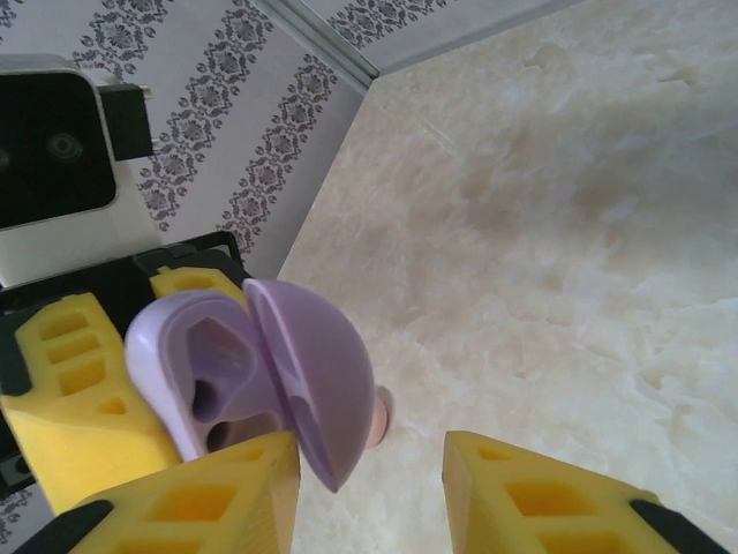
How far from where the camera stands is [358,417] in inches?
3.73

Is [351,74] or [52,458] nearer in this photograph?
[52,458]

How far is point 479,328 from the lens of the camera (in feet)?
1.212

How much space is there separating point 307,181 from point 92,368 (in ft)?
2.380

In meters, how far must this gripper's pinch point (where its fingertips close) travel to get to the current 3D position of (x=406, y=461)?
0.299

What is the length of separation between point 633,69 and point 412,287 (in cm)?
26.1

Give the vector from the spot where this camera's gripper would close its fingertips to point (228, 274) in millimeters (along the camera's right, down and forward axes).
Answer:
(-45, -38, 50)

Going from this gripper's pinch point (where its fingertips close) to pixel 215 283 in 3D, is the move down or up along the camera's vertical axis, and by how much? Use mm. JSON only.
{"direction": "up", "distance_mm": 35}

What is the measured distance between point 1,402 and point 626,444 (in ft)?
0.923

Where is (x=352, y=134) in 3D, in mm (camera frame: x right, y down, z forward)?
(-27, -237, 729)

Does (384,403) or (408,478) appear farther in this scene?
(384,403)

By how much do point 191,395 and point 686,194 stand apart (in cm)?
31.7

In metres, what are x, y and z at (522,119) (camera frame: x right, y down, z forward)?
(0.147, -0.155, 0.432)

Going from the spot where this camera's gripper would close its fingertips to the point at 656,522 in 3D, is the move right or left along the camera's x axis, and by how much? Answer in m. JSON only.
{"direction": "right", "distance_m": 0.037}

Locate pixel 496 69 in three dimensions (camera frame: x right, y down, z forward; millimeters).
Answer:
(140, -234, 497)

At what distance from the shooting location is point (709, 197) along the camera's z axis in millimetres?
273

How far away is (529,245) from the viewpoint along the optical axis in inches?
14.35

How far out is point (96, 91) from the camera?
12.8cm

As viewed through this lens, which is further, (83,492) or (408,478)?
(408,478)

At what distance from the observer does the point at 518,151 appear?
1.370ft

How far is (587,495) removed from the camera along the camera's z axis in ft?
0.213

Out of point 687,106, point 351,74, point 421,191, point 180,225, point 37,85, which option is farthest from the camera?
point 351,74

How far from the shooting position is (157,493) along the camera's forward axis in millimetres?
67

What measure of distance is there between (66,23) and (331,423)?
2.399 ft

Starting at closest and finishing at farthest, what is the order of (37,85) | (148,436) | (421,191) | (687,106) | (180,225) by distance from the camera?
(148,436) < (37,85) < (687,106) < (421,191) < (180,225)

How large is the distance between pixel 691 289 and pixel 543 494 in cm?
24.9

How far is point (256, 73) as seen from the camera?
2.375 ft
